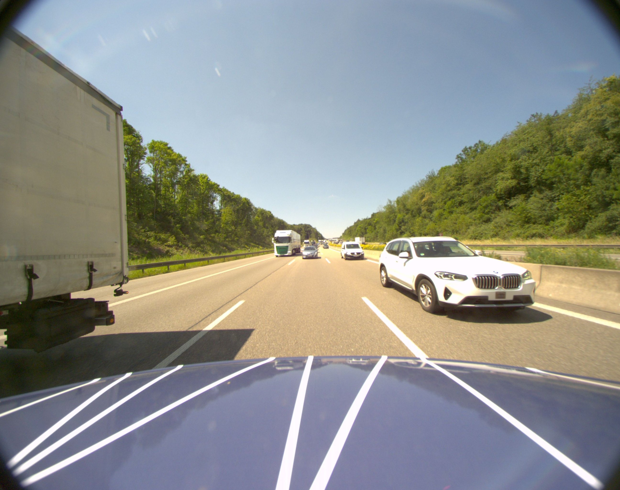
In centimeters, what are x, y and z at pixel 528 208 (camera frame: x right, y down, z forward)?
(3391, -599, 3389)

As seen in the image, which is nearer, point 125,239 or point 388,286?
point 125,239

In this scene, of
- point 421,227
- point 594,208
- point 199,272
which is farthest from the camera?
point 421,227

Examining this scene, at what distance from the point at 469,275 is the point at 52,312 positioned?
7939 mm

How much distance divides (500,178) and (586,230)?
20571 millimetres

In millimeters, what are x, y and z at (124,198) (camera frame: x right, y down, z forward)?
(-3193, -836, 3713)

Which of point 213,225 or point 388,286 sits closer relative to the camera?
point 388,286

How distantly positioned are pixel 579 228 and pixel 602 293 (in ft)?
122

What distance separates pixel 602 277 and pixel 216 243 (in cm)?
6070

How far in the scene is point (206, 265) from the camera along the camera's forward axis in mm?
20516

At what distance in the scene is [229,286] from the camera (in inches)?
376

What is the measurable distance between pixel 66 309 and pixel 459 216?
220 ft

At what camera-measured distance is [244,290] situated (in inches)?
336

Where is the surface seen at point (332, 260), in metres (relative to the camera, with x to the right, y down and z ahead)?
(2.16, 1.32, 21.90)

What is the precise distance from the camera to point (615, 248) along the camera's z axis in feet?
58.1

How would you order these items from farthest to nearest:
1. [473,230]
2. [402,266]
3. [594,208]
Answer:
[473,230] → [594,208] → [402,266]

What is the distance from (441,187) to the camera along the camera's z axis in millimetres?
71246

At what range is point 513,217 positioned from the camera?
3540 cm

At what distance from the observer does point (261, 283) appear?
9843mm

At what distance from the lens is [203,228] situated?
63532 millimetres

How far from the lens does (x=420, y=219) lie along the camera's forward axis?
75032 mm

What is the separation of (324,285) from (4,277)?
777 centimetres

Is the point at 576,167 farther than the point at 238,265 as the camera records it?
Yes
